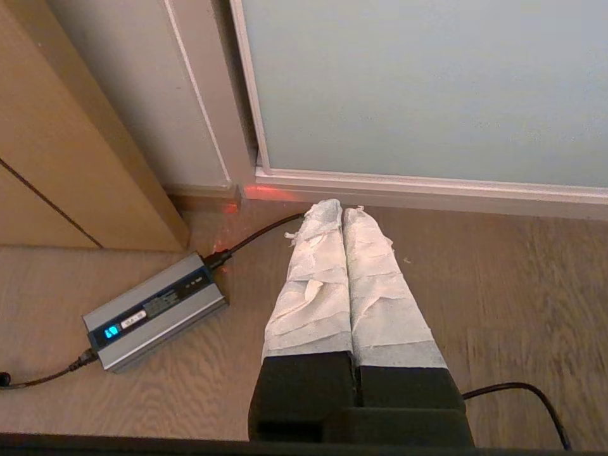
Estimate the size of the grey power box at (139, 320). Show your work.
Actual size ≈ 21.1 cm
Edges: (92, 348), (212, 279)
Size in pixels = √((212 − 92)² + (348 − 279)²) = 138 px
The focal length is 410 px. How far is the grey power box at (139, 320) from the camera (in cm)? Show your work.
Distance from the camera = focal length × actual size ÷ size in pixels = 410 × 21.1 ÷ 138 = 62.7 cm
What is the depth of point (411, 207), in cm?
78.7
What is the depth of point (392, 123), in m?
0.606
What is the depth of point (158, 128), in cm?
60.7
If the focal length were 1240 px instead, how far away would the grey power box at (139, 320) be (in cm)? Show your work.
Distance from the camera = focal length × actual size ÷ size in pixels = 1240 × 21.1 ÷ 138 = 189.6 cm
